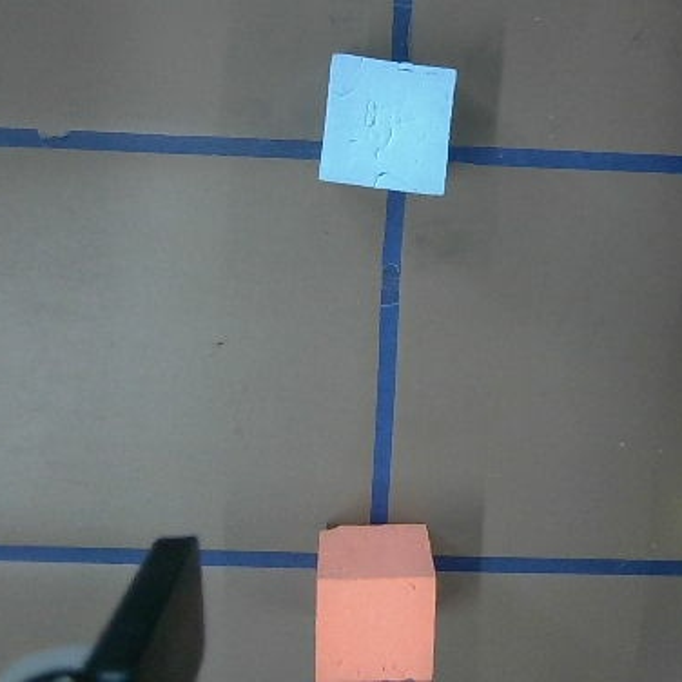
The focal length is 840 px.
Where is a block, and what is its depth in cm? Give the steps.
Pixel: (376, 568)
Edges: (318, 603), (434, 603)
Apparent size = 434 − 318 = 116 px
Actual size ≈ 6.0 cm
Distance from the camera = focal length × actual size / apparent size = 840 × 6.0 / 116 = 43.4 cm
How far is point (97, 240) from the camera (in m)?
0.46
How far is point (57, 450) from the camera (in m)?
0.47
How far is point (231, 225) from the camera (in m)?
0.46
